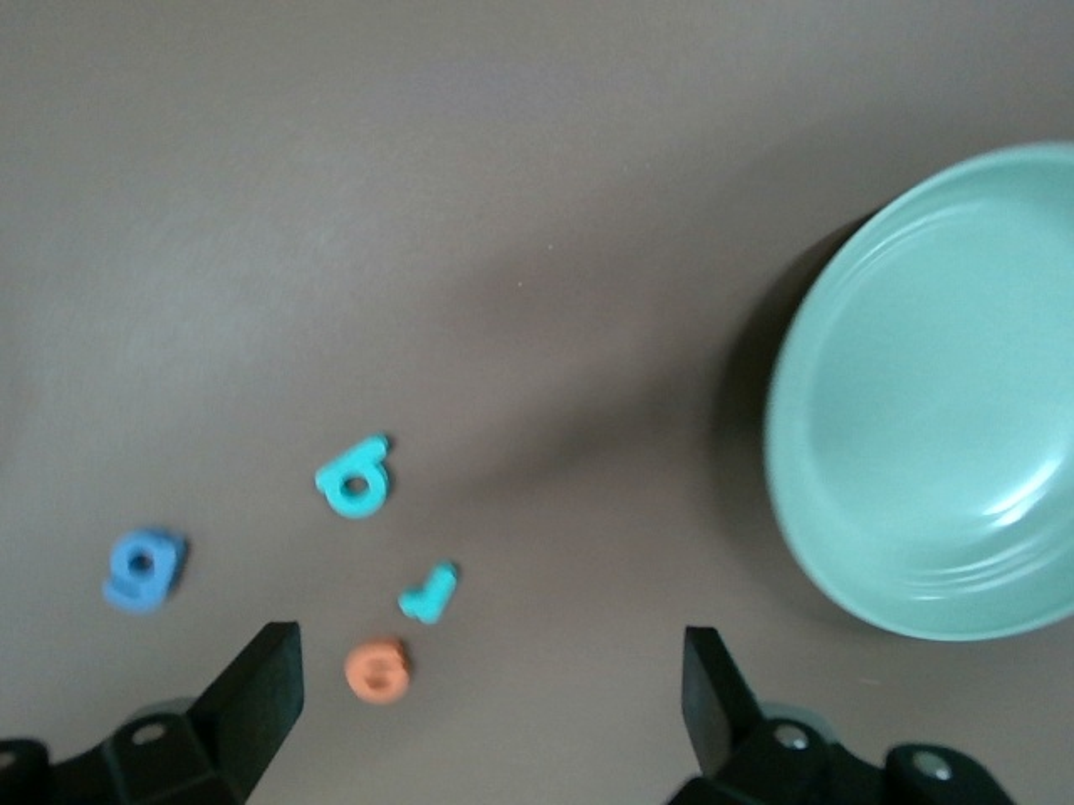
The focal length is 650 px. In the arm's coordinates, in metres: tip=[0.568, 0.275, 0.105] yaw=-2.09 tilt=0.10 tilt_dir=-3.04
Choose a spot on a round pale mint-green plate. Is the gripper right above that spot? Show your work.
Round pale mint-green plate: pixel (918, 428)
Going straight down, the gripper lands at: (496, 496)
Offset right in the image ≈ 0.180 m
Offset up in the image ≈ 0.024 m
Image right, in the arm's axes = (cos(yaw), sin(yaw)) = (cos(-2.09), sin(-2.09)) = (-0.496, -0.868)
Image up, in the arm's axes = (-sin(yaw), cos(yaw)) = (0.868, -0.496)
Move = offset right * image right + offset up * image up = 0.180 * (-0.496, -0.868) + 0.024 * (0.868, -0.496) = (-0.068, -0.168) m
New position = tip + move = (0.568, 0.275) + (-0.068, -0.168) = (0.500, 0.107) m
Length of the move = sqrt((-0.068)^2 + (-0.168)^2) = 0.181 m
Lined up (within 0.02 m)? 0.181 >= 0.02, so no
